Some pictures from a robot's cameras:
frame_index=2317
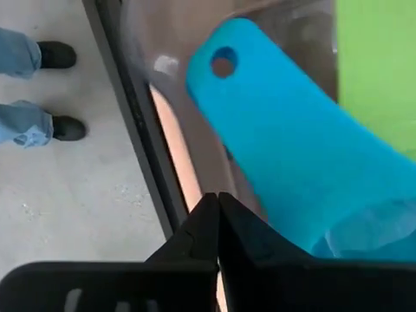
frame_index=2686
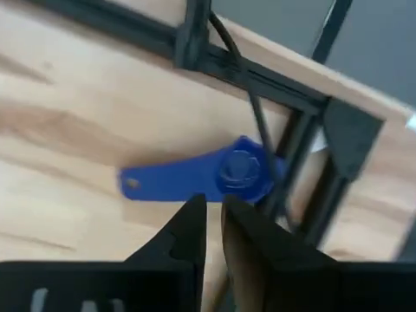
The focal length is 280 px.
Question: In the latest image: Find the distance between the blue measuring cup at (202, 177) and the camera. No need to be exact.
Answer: The estimated depth of the blue measuring cup at (202, 177) from the camera is 24 cm.

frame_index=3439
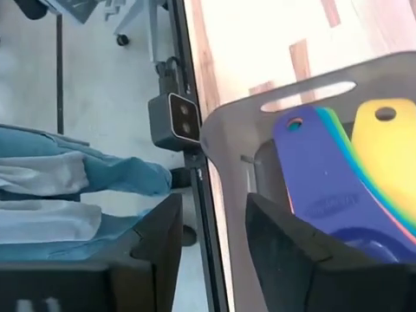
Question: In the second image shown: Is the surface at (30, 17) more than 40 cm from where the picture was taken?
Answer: nope

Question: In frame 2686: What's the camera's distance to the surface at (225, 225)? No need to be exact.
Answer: Looking through the camera, the surface at (225, 225) is about 10 cm away.

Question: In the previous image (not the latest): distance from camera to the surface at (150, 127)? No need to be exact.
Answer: Looking through the camera, the surface at (150, 127) is about 23 cm away.

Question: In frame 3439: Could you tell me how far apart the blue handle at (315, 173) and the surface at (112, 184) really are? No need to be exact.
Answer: The segment joining the blue handle at (315, 173) and the surface at (112, 184) has a length of 82 cm.

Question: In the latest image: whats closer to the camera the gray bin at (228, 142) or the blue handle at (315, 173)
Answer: Depth-wise, of the gray bin at (228, 142) and the blue handle at (315, 173), the nearer is the blue handle.

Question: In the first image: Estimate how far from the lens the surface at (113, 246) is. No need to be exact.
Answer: The camera is separated from the surface at (113, 246) by 118 cm.

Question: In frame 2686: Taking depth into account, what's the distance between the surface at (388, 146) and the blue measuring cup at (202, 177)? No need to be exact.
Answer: The surface at (388, 146) and the blue measuring cup at (202, 177) are 20 cm apart.

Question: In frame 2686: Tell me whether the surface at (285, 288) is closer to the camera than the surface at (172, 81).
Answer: yep

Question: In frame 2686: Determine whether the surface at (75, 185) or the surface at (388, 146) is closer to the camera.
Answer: Comparing the surface at (75, 185) with the surface at (388, 146), the nearer to the camera is the surface at (75, 185).

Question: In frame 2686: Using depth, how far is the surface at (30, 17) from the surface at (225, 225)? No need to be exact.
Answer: The surface at (225, 225) lies at a distance from the surface at (30, 17) of about 20 cm.

